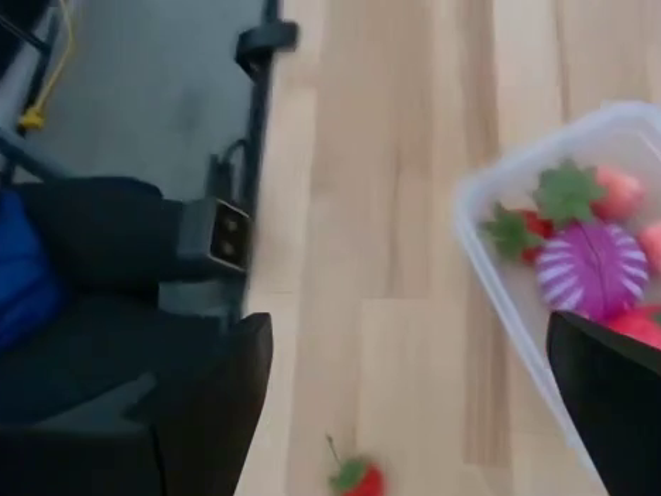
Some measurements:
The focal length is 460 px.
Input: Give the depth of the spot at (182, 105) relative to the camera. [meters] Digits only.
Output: 1.610
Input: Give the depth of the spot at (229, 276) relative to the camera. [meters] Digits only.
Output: 0.338
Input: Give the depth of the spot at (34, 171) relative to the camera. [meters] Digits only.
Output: 0.945
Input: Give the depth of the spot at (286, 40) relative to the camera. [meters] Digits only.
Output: 0.394
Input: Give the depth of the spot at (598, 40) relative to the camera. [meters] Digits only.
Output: 0.297
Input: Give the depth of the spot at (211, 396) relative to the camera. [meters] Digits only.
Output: 0.075
